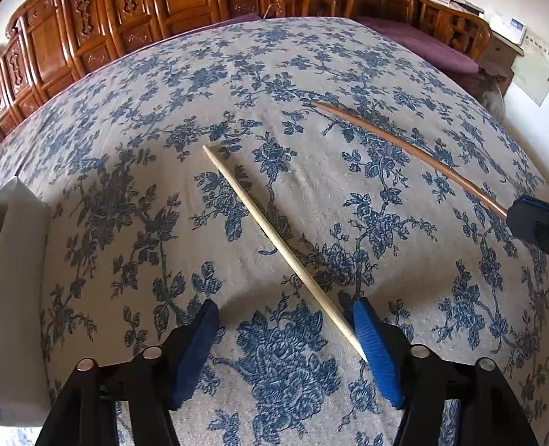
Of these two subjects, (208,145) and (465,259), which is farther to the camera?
(208,145)

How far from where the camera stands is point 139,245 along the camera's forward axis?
0.481 feet

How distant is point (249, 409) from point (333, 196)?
5.29 inches

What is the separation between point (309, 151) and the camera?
17.9 cm

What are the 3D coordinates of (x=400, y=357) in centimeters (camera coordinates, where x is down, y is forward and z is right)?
(4.6, 6.8, 4.3)

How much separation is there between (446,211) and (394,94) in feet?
0.509

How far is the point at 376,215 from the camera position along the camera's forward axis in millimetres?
148

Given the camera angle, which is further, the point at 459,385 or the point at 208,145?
the point at 208,145

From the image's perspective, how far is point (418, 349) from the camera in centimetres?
6.8

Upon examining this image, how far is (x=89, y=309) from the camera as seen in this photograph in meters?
0.125

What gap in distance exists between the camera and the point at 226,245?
143 millimetres

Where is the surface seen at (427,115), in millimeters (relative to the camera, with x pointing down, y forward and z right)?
(-117, 208, 158)

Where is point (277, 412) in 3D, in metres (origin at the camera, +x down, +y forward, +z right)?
(0.091, 0.095, 0.000)

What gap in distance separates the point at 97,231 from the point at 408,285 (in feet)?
0.707

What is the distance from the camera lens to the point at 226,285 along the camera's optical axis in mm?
131

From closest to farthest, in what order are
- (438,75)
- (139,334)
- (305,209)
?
(139,334)
(305,209)
(438,75)

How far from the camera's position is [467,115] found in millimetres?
218

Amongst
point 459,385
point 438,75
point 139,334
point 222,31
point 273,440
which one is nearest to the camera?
point 459,385

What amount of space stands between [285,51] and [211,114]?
0.595 feet

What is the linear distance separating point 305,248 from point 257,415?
95 mm

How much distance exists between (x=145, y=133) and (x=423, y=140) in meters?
0.260

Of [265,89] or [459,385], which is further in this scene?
[265,89]

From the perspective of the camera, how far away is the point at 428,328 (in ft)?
0.360
